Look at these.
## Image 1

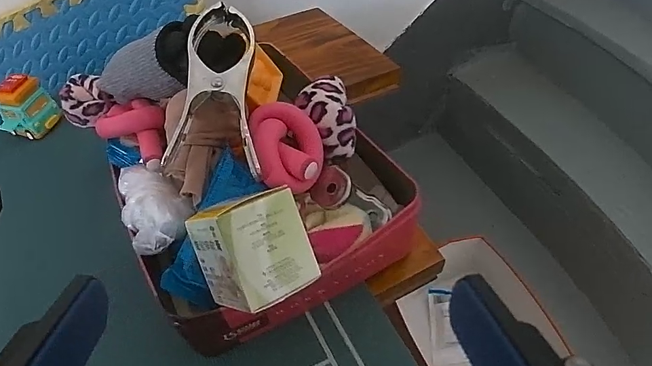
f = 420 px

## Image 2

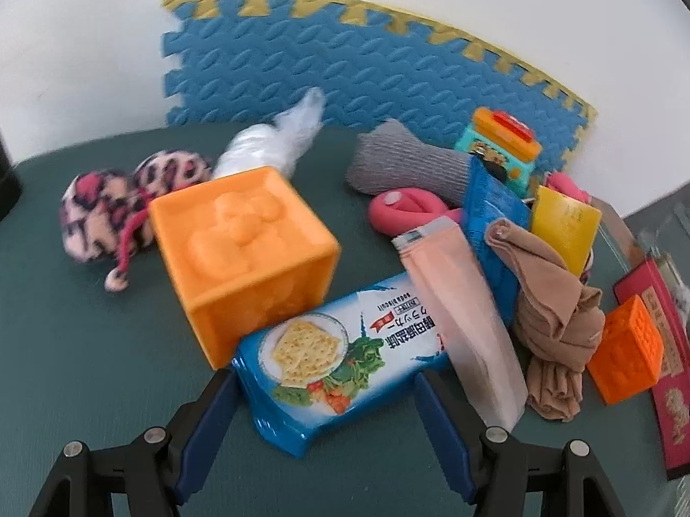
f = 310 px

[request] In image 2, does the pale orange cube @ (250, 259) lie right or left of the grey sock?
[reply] left
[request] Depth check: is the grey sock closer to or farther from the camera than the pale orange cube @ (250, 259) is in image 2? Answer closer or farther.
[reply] farther
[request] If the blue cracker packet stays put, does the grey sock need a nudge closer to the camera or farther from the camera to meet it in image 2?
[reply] closer
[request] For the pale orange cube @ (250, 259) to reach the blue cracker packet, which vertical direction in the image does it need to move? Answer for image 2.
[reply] down
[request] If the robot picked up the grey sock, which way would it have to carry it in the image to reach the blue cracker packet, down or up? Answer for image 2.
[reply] down
